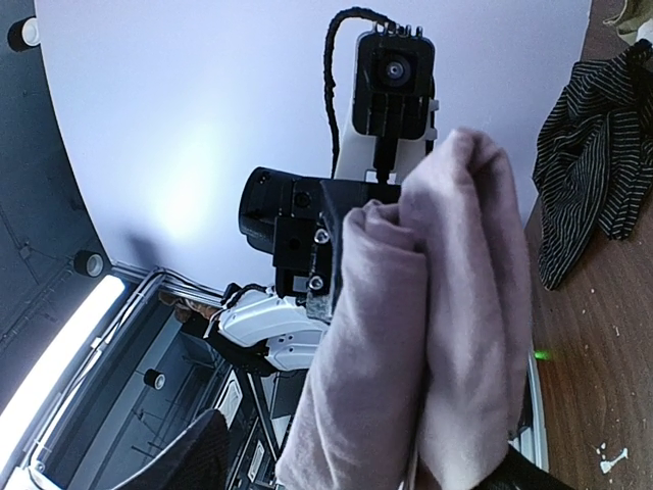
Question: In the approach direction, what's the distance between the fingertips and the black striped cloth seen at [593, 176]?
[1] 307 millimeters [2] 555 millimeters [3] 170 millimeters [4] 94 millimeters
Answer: [3] 170 millimeters

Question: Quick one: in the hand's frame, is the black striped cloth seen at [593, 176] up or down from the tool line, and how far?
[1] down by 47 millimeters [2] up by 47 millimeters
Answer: [2] up by 47 millimeters

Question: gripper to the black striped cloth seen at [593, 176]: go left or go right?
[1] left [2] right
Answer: [2] right

